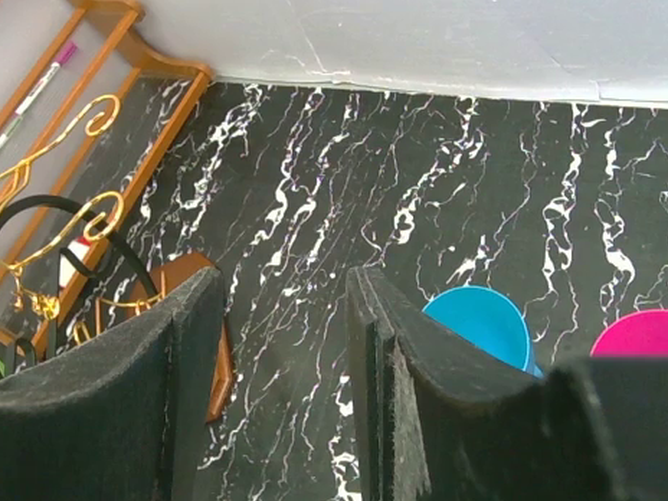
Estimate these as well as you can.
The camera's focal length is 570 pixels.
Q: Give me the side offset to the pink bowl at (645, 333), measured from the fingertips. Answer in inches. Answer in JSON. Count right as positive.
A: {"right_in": 8.5}
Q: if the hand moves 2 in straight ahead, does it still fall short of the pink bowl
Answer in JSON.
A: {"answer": true}
